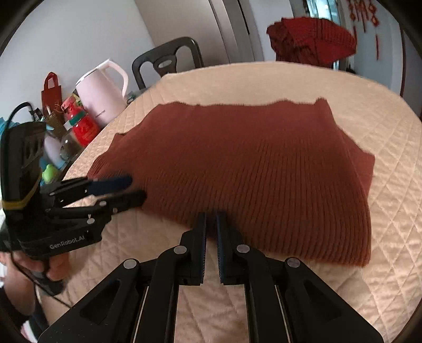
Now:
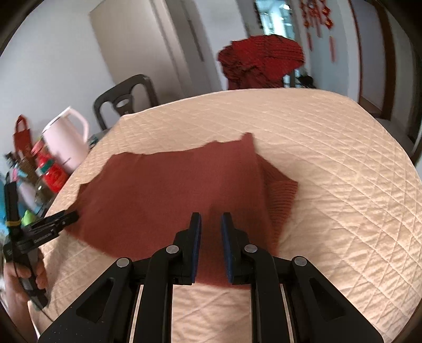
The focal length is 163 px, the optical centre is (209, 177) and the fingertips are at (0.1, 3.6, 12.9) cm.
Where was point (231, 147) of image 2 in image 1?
[305, 109]
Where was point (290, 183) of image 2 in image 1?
[367, 156]
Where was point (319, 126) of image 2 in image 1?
[379, 113]
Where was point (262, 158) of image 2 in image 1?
[337, 126]
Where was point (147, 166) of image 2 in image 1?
[202, 117]
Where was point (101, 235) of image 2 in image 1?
[141, 188]
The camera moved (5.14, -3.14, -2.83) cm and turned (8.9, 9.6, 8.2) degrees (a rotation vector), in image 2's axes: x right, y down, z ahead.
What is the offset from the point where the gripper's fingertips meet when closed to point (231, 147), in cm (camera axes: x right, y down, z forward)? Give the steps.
In image 1: (305, 109)
Lens distortion: too large to triangulate
Estimated depth ≈ 22.1 cm
Right of the camera ≈ 3.1 cm
Down from the camera ≈ -4.2 cm
From the fingertips = (right, down, depth) - fingertips = (3.1, -4.2, 22.1) - (0.1, 3.6, 12.9) = (3.0, -7.8, 9.2) cm
Would the fingertips close on that exact spot? no
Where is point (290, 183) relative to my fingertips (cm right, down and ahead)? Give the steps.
In image 1: (367, 156)
Lens distortion: too large to triangulate
Estimated depth ≈ 15.6 cm
Right of the camera ≈ 8.5 cm
Down from the camera ≈ 0.7 cm
From the fingertips = (right, down, depth) - fingertips = (8.5, 0.7, 15.6) - (0.1, 3.6, 12.9) = (8.4, -2.9, 2.7) cm
Would the fingertips close on that exact spot? no
